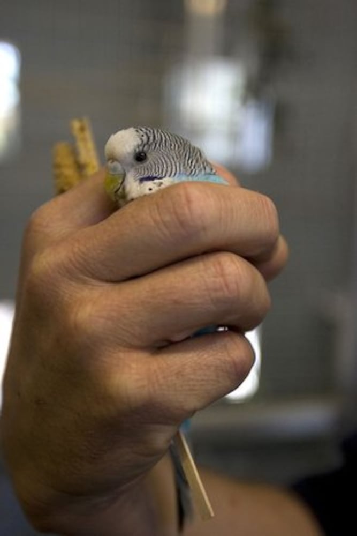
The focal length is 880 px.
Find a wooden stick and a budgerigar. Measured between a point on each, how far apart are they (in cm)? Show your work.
Wooden stick: pixel (193, 477), depth: about 33.1 cm
Budgerigar: pixel (145, 177), depth: about 32.3 cm
Difference across the image: about 11.4 cm
Depth difference = 33.1 - 32.3 = 0.8 cm
Distance = sqrt(difference across the image^2 + depth difference^2) = sqrt(11.4^2 + 0.8^2) = 11.4 cm
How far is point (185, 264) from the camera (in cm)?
31.8
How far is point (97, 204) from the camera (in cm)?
35.0
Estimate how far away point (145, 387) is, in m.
0.315
